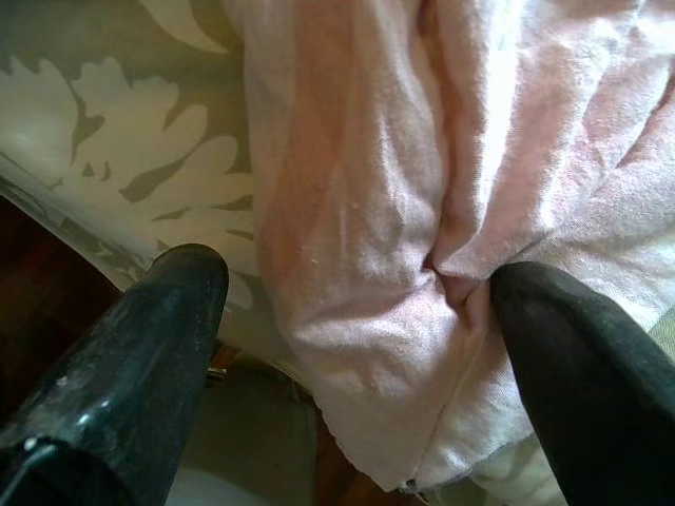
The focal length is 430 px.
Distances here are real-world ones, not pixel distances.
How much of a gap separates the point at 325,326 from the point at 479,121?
0.167 feet

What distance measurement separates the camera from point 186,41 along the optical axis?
0.098 meters

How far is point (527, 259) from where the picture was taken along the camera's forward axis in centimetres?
9.6

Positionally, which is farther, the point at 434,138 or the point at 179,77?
the point at 179,77

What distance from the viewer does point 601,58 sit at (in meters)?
0.077

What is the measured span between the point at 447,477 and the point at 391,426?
0.022 m

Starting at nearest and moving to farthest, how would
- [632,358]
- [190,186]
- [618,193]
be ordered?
[632,358], [618,193], [190,186]

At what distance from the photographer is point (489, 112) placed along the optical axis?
2.74 inches

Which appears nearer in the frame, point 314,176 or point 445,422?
point 314,176

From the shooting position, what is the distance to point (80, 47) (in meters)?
0.104

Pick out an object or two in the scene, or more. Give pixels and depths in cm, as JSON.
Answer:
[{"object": "pink quilt", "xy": [422, 263], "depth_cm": 8.8}]

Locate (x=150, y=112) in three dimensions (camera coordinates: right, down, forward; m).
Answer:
(-0.047, -0.035, 0.107)

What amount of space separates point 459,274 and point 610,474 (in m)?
0.043

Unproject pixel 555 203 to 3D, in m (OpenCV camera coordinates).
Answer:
(0.046, -0.009, 0.087)

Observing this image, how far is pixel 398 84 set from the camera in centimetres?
6.4

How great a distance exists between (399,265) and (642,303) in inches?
2.79

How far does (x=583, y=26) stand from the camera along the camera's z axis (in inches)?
2.96

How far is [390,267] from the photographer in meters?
0.081
